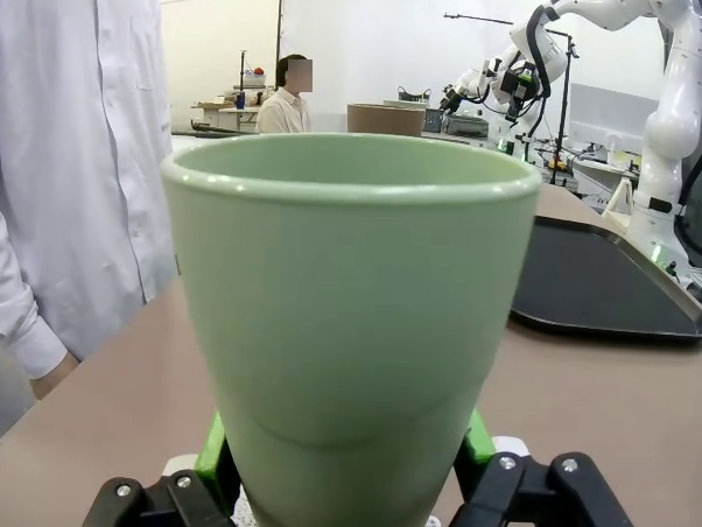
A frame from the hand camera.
> Which of pixel x=97, y=60 and pixel x=634, y=81 is at the greater distance from the camera?
Measured from the camera, the farther of pixel x=97, y=60 and pixel x=634, y=81 is pixel x=634, y=81.
> What's the z-distance of pixel x=615, y=280 from the camera?
From where the picture was taken, pixel x=615, y=280 is about 0.46 meters away.
> Estimate the distance from the camera to pixel x=334, y=252.
The z-distance from the camera to pixel x=334, y=252 is 0.06 meters.
